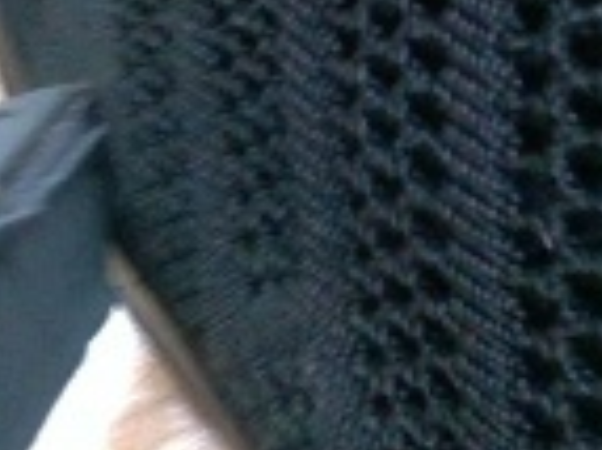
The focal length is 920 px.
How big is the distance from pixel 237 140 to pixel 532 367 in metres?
0.04

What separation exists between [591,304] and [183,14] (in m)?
0.05

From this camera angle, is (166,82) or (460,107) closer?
(460,107)

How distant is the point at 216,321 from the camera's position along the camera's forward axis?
0.09 m

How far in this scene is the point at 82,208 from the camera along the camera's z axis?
0.10 m

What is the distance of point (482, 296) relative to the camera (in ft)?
0.24

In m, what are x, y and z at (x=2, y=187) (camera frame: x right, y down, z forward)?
(-0.027, -0.004, 0.087)

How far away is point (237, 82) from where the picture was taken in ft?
0.29

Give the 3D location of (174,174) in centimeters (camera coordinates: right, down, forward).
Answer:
(-1.3, -0.5, 9.5)

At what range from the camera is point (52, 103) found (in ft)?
0.33

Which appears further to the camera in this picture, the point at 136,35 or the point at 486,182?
the point at 136,35

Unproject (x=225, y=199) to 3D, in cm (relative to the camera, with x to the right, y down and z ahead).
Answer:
(-0.7, -0.3, 9.1)

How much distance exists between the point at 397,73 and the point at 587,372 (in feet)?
0.09

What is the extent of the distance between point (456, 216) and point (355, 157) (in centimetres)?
1.1

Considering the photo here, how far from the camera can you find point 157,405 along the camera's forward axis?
0.410ft

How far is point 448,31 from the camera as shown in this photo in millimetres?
73

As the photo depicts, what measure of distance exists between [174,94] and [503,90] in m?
0.04

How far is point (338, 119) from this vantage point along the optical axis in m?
0.08

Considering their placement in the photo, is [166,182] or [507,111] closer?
[507,111]

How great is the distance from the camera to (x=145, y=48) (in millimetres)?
94
